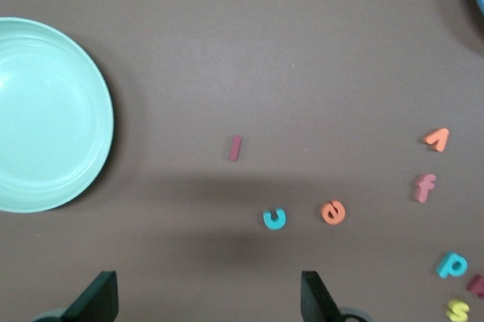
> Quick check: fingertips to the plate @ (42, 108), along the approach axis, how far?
~17.9 cm.
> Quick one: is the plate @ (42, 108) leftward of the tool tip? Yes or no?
Yes.
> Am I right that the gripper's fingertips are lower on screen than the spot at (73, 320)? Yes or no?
No.
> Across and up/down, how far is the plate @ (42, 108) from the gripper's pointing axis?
Left 19.2 cm; up 10.3 cm.
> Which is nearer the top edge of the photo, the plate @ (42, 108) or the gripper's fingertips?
The plate @ (42, 108).
